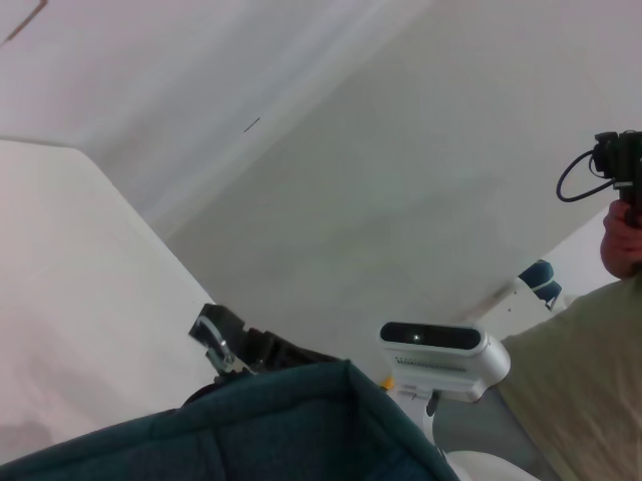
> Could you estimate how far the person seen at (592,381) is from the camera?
About 80.7 centimetres
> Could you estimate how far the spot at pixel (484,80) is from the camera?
About 146.0 centimetres
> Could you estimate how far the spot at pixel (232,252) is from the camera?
About 154.6 centimetres
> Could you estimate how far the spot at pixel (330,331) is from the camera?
About 160.2 centimetres
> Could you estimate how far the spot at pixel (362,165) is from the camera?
About 150.4 centimetres
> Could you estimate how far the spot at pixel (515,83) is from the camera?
About 145.8 centimetres
